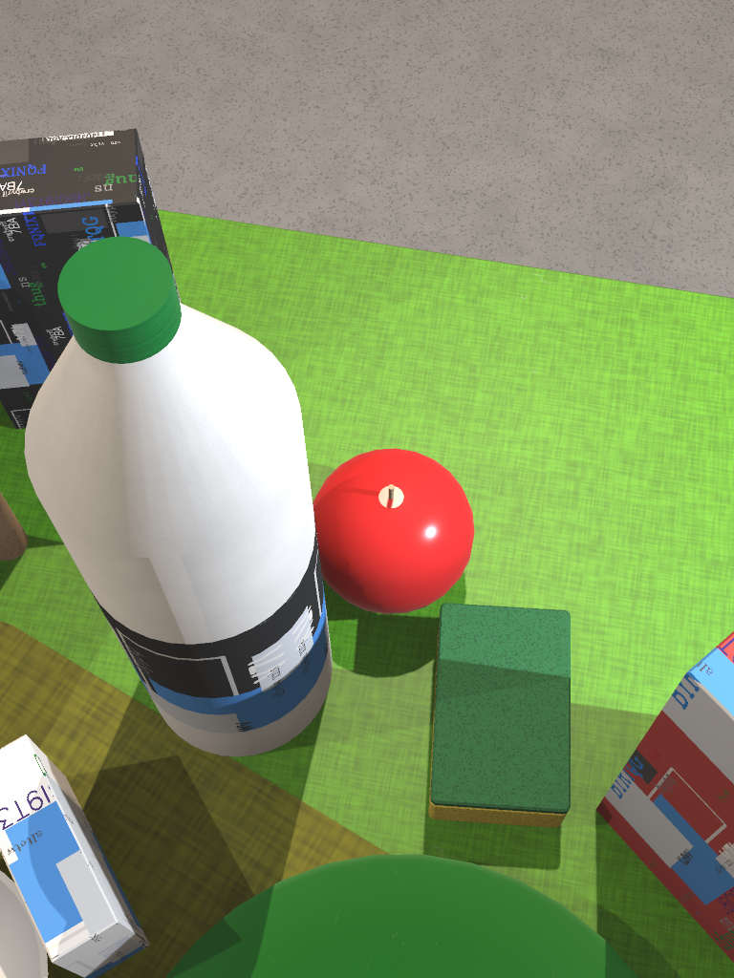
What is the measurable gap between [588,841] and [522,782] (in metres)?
0.051

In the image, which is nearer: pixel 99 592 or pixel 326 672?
pixel 99 592

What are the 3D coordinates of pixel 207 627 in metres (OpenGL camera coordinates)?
(-0.055, -0.048, -0.435)

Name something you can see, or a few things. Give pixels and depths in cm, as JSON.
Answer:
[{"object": "sponge", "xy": [502, 716], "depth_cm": 55.7}, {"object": "bottle", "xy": [184, 501], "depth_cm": 36.9}]

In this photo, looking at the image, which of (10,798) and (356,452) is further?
(356,452)

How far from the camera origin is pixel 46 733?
1.945ft

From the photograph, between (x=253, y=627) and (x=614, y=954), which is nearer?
(x=253, y=627)

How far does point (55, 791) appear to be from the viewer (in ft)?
1.689

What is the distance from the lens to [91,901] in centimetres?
48.8

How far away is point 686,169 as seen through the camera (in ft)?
6.162

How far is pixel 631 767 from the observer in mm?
496

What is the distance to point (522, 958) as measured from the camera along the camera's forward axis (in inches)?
20.97

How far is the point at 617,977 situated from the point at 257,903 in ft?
0.503

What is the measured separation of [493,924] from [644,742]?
125mm

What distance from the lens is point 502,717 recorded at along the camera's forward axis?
557 mm

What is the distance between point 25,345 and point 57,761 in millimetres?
197

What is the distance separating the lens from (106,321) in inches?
12.71

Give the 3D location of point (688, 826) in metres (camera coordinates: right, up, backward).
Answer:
(0.124, -0.130, -0.484)
